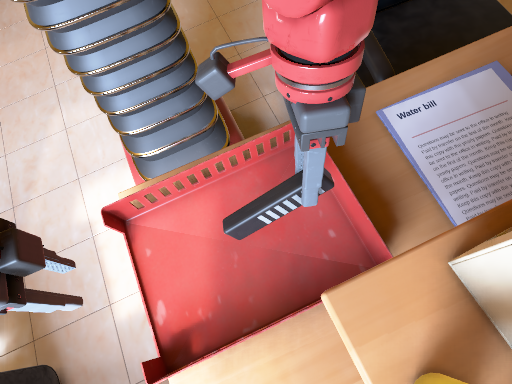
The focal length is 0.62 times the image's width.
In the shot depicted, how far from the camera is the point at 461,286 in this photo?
254 millimetres

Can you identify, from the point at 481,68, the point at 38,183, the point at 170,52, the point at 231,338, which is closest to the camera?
the point at 231,338

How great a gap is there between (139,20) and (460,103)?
0.746 meters

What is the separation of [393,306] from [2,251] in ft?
1.036

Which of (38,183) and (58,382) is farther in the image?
(38,183)

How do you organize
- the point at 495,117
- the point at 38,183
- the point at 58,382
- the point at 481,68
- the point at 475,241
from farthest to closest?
the point at 38,183, the point at 58,382, the point at 481,68, the point at 495,117, the point at 475,241

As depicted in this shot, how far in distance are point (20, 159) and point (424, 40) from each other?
1741 millimetres

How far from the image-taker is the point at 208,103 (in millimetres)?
1107

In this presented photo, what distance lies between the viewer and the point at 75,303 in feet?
1.205

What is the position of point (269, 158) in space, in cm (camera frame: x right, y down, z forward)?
(2.3, -5.7, 55.3)

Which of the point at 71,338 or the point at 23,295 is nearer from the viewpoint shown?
the point at 23,295

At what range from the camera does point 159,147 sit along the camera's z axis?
3.548ft

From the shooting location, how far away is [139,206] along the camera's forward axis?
0.550 m

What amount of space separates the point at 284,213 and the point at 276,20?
226 millimetres

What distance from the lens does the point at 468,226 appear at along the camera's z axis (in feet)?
0.888

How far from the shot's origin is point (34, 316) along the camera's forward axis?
1264 millimetres

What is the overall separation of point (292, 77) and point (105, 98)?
2.959 feet

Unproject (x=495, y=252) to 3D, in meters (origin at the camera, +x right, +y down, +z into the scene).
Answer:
(0.151, 0.038, 0.203)

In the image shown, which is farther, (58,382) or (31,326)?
(31,326)

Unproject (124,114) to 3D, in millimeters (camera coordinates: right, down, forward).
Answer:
(-408, -241, 1002)

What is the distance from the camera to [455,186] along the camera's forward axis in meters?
0.500

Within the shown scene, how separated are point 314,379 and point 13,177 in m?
1.661

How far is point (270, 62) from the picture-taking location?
0.246 metres
